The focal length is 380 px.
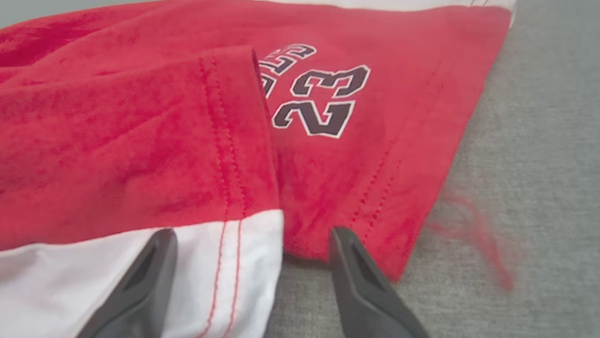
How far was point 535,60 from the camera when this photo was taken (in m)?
0.168

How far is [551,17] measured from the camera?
189 millimetres

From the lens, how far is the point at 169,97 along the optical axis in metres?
0.117

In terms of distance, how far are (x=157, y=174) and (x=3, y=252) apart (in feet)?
0.189

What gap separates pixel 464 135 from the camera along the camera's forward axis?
14.2 cm

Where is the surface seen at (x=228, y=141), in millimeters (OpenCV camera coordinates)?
(-22, -8, 114)

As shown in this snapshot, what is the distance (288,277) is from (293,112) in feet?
0.198

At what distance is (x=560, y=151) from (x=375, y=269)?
0.286ft

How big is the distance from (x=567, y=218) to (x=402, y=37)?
8.6cm

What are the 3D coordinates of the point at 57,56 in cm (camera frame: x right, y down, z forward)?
(-12.0, -5.6, 17.3)

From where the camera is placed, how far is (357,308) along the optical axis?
80 millimetres

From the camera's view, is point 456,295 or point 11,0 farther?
point 11,0

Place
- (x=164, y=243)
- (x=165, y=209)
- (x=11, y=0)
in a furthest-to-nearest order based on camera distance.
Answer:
(x=11, y=0) → (x=165, y=209) → (x=164, y=243)

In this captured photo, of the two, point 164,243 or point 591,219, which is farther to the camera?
point 591,219

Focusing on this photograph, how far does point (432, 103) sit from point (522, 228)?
0.046 metres

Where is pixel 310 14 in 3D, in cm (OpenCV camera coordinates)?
(0.4, -7.3, 18.2)

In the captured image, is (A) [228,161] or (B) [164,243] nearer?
(B) [164,243]

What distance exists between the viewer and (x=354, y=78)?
0.482ft

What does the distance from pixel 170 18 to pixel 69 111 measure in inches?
3.63

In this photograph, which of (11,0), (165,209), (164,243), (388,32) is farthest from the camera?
(11,0)

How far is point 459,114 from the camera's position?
0.130 metres

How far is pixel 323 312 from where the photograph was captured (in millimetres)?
106

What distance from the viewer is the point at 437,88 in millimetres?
136
